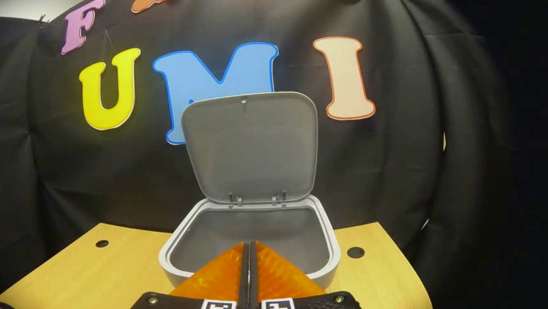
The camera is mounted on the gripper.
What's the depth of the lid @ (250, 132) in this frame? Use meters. 0.298 meters
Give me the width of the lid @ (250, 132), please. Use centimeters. 20.1 centimeters
